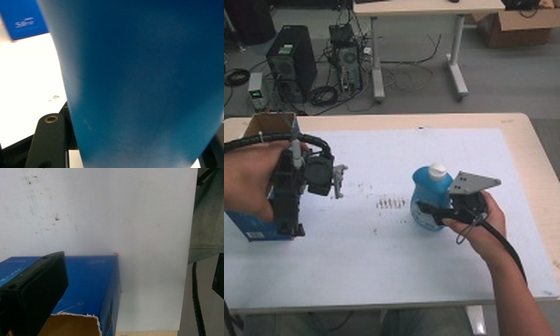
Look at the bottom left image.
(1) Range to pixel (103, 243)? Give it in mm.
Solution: Around 313 mm.
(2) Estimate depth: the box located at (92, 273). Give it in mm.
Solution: Looks like 260 mm.
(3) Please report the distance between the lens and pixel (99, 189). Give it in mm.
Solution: It's about 272 mm away.
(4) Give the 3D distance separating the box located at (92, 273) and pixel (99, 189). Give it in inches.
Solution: I'd say 5.8 in.
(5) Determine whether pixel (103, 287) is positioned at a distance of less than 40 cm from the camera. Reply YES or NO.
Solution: YES
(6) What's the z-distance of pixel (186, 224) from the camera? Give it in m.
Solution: 0.271 m.
